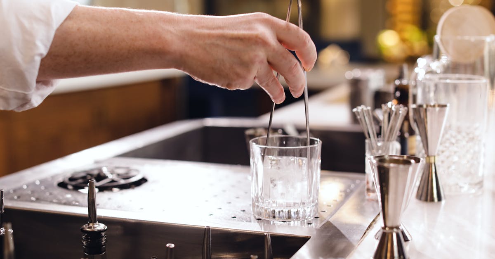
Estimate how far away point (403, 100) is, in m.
1.354
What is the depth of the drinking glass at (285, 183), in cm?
88.3
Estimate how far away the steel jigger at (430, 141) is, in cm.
102.5
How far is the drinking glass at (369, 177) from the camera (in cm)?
105.0
